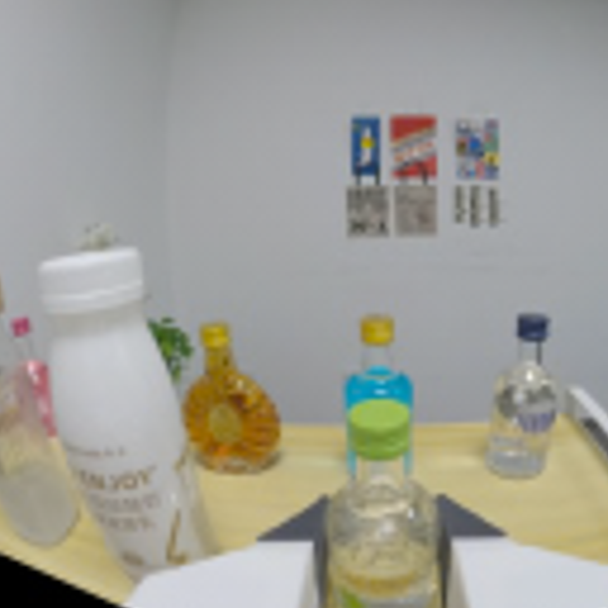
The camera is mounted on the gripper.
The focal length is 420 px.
<question>Say the depth of the dark blue cap near (534, 330).
a: 0.416 metres b: 0.198 metres c: 0.872 metres</question>
<answer>b</answer>
<question>Range to the yellow cap near (377, 330)?
a: 0.215 metres b: 0.100 metres</question>
<answer>a</answer>
<question>Can you tell me which is farther away, the round amber bottle near (230, 415) or the green cap near (377, 429)?
a: the green cap b: the round amber bottle</question>
<answer>b</answer>
